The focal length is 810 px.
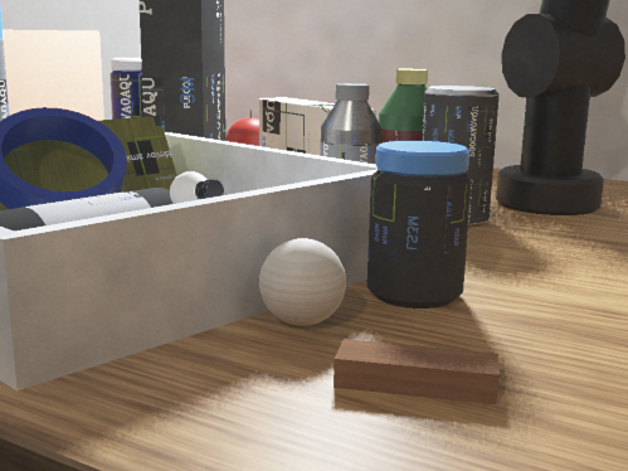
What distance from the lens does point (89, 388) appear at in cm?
38.8

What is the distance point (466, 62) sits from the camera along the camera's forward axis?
106.0 centimetres

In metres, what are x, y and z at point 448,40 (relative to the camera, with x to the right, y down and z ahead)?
(0.176, -0.254, 1.067)

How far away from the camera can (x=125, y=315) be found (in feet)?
1.385

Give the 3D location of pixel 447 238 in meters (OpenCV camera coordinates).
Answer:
(0.082, 0.002, 0.498)

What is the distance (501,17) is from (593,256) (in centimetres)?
48.0

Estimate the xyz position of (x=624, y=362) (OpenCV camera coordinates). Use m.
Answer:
(0.167, 0.068, 0.432)

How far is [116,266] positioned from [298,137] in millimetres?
541

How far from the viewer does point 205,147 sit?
709 mm

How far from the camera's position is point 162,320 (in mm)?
442

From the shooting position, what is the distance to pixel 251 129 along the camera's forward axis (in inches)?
40.57

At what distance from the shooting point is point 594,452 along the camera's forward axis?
33.6cm

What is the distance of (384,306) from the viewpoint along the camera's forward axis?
514 mm

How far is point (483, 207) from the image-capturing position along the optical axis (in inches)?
28.74

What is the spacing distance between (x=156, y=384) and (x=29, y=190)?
0.681ft
